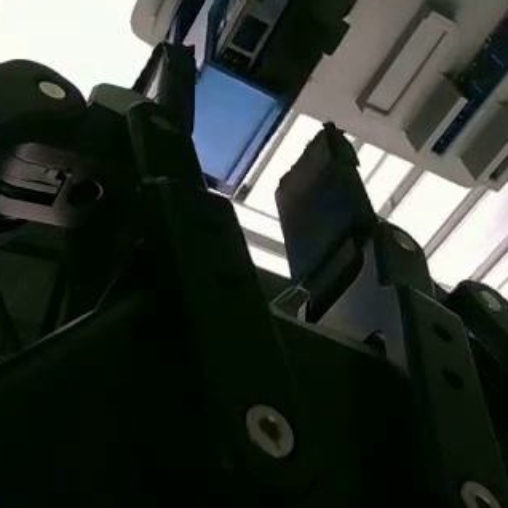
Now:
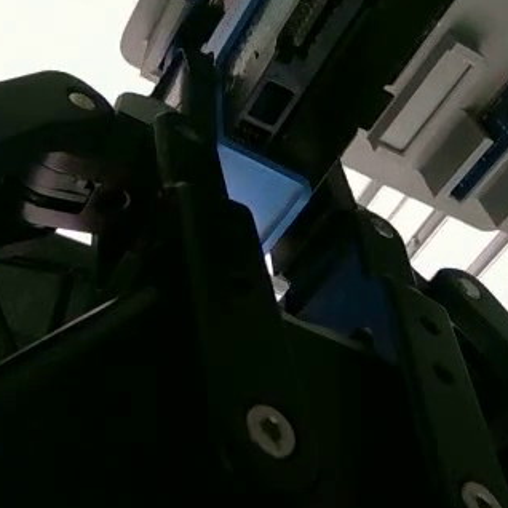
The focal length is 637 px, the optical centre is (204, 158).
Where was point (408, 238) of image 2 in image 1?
[388, 195]
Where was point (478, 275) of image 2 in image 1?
[456, 230]
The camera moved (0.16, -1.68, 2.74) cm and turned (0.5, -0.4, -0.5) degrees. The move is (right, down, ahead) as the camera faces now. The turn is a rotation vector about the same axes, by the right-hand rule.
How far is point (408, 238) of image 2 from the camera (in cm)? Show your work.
Same point in image 1: (388, 195)
Lens distortion: small
Corrected for the turn = (388, 195) rotated by (-0.5, 0.4, 0.5) degrees = (393, 202)
Disparity in y = 202 - 238 = -36 px
Pixels from centre = 202 - 158 = 44 px
Depth = (focal length * move down - pixels from centre * move ahead) / disparity = (637 * (-1.68) - 44 * 2.74) / (-36) = (-1070.16 - 120.56) / (-36) = -1190.72 / (-36) = 33.1 cm
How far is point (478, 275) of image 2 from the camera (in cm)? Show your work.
Same point in image 1: (456, 230)
Lens distortion: small
Corrected for the turn = (456, 230) rotated by (-0.5, 0.4, 0.5) degrees = (461, 238)
Disparity in y = 238 - 275 = -37 px
Pixels from centre = 238 - 158 = 80 px
Depth = (focal length * move down - pixels from centre * move ahead) / disparity = (637 * (-1.68) - 80 * 2.74) / (-37) = (-1070.16 - 219.2) / (-37) = -1289.36 / (-37) = 34.8 cm
